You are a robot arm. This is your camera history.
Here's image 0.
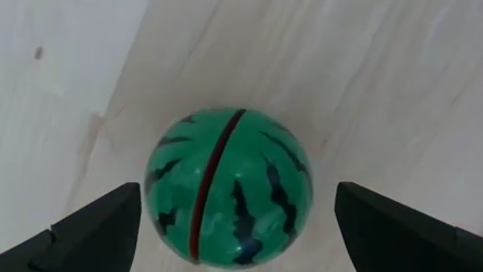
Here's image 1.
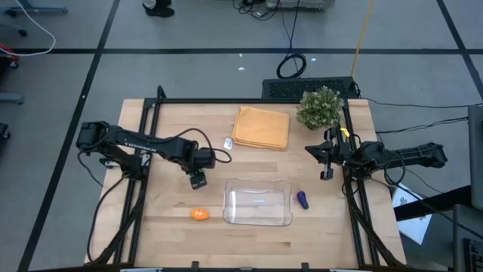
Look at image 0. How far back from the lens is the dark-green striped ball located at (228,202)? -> ~113 millimetres.
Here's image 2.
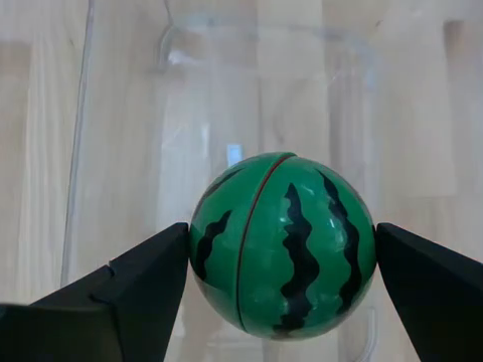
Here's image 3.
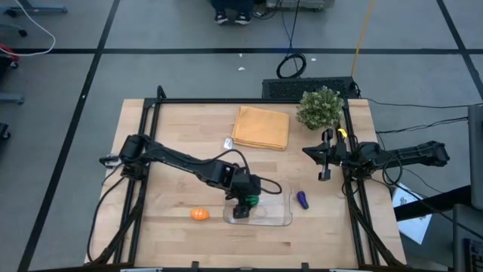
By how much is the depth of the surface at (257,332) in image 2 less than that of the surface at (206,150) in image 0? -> 24 millimetres.
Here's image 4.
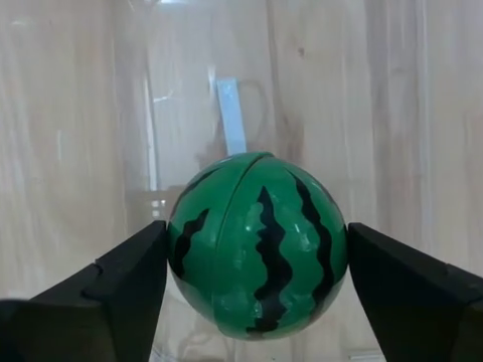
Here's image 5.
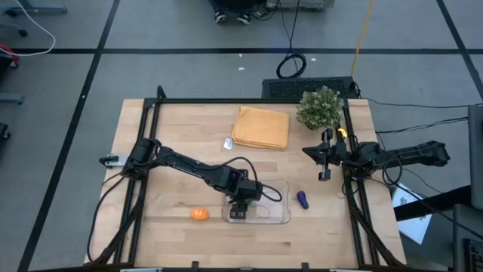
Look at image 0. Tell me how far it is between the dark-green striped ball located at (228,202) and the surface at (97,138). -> ~86 millimetres.
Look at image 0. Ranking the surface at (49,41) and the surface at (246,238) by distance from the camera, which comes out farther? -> The surface at (49,41).
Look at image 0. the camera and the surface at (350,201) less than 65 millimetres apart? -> No.
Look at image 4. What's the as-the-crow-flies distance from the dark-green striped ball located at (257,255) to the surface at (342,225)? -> ~32 millimetres.
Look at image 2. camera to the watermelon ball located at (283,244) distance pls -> ~83 millimetres.
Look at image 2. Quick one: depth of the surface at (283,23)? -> ~218 millimetres.
